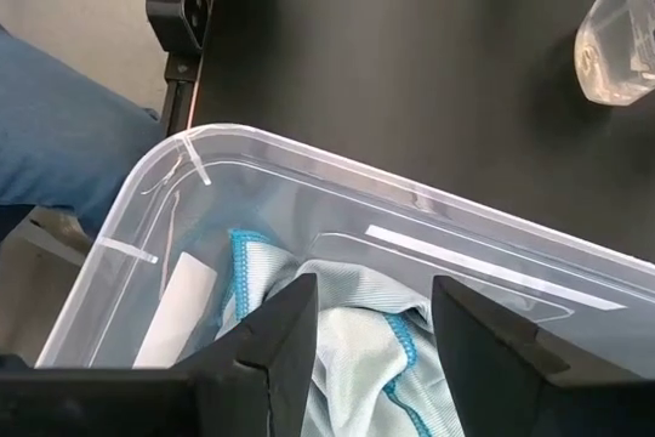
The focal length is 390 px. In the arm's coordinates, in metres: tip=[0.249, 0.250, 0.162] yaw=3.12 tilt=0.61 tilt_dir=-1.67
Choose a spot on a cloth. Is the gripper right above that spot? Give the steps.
Cloth: pixel (365, 316)
Spot straight below the gripper: (353, 301)
Error right in the image ~ 0.006 m
Error up in the image ~ -0.007 m
Image right, in the arm's axes = (cos(yaw), sin(yaw)) = (cos(3.12), sin(3.12)) = (-1.000, 0.022)
Image up, in the arm's axes = (-sin(yaw), cos(yaw)) = (-0.022, -1.000)
Move = error right * image right + error up * image up = 0.006 * (-1.000, 0.022) + (-0.007) * (-0.022, -1.000) = (-0.006, 0.007) m
Goal = tip + move = (0.249, 0.250) + (-0.006, 0.007) = (0.243, 0.257) m
Length of the move = sqrt((-0.006)**2 + 0.007**2) = 0.009 m
Lined up (within 0.02 m)? 0.009 < 0.02, so yes
